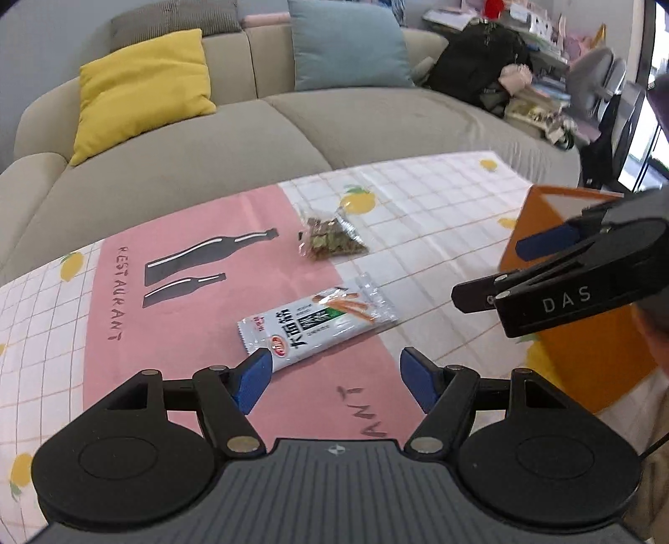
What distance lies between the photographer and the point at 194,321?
285mm

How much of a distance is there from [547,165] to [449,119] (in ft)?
1.27

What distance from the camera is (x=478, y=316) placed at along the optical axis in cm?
29.4

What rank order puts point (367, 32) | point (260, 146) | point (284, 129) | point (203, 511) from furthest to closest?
point (367, 32) > point (284, 129) > point (260, 146) > point (203, 511)

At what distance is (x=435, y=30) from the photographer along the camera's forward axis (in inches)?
45.86

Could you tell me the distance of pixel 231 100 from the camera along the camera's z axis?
0.91m

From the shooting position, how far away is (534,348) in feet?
0.87

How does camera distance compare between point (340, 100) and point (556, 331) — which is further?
point (340, 100)

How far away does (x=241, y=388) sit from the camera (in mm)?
105

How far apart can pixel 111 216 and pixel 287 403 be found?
1.470 feet

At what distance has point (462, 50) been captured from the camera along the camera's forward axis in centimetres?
86.2

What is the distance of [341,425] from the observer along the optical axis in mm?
220

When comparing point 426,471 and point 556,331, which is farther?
point 556,331

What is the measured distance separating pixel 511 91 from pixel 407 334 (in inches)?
42.26

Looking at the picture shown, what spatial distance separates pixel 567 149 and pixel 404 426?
1.14 metres

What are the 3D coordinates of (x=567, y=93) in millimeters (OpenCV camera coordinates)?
(970, -780, 855)

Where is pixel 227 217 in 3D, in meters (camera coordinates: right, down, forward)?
(-0.150, -0.086, 0.408)

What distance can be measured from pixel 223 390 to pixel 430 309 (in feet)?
0.82

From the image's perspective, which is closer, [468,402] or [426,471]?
[426,471]

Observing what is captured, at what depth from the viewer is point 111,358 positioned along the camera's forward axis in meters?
0.25

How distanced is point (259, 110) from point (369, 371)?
2.617ft

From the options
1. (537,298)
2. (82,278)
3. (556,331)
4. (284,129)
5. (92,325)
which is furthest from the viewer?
(284,129)

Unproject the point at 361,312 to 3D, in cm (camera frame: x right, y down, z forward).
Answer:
(2.4, 3.0, 28.5)
